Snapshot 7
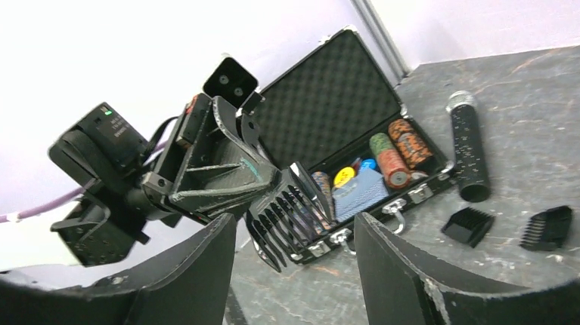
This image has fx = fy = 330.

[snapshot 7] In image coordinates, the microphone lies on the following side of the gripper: right.
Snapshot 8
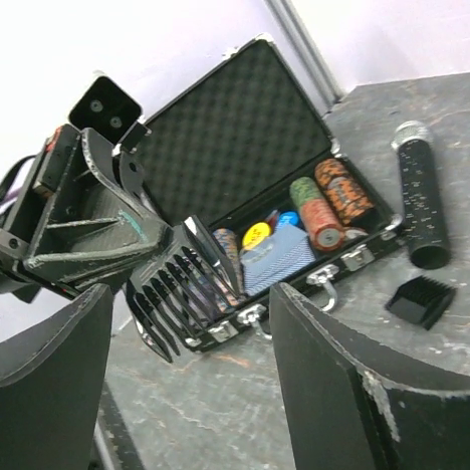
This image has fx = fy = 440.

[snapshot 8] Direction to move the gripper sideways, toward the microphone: right.
